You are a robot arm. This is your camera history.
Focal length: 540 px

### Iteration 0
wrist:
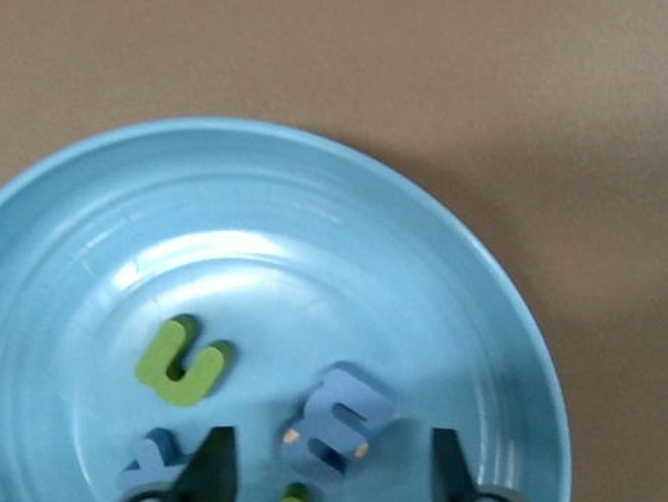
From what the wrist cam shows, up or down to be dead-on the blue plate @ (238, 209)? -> Up, in the camera frame.
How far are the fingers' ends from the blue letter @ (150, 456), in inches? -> Approximately 2.3 inches.

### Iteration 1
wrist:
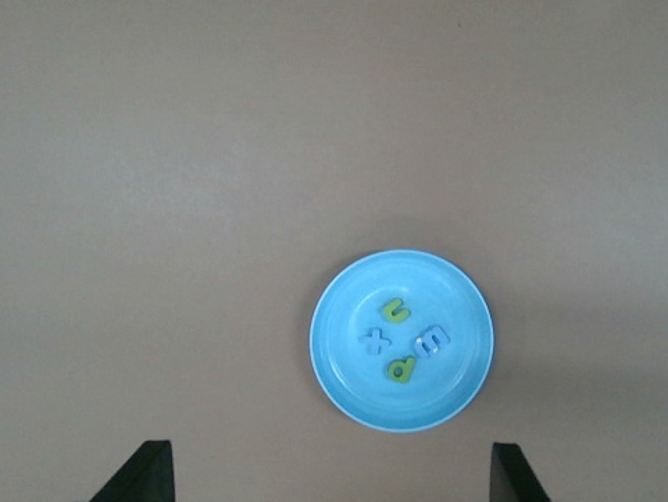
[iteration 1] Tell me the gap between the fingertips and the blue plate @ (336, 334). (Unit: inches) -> Something like 17.2 inches.
